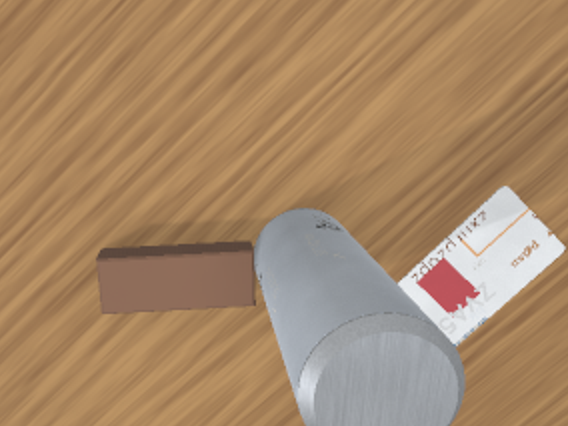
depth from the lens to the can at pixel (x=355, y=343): 169 millimetres
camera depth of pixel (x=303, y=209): 290 millimetres
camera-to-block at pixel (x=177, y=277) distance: 274 millimetres
